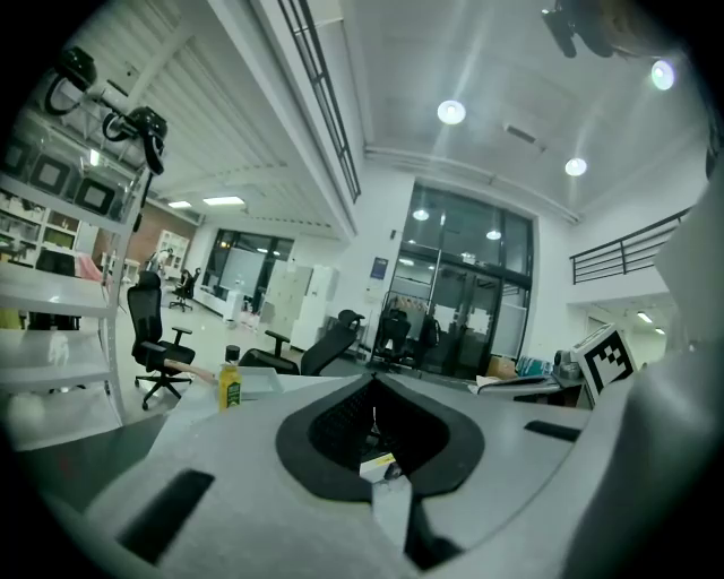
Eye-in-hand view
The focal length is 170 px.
Which is closer: the spot at (239, 320), the spot at (326, 143)?
=> the spot at (326, 143)
Depth comparison between the spot at (240, 260) and the spot at (226, 388): which is farther?
=> the spot at (240, 260)
Which is further off, the spot at (330, 176) or the spot at (511, 321)?
=> the spot at (511, 321)
Say the depth of the spot at (391, 165). [meters] Roughly is fine.
=> 3.8 metres
If you measured straight from the spot at (240, 260) to the spot at (511, 321) with a ruler, what would you get, in meters? Roughly is fine.
=> 7.3 metres
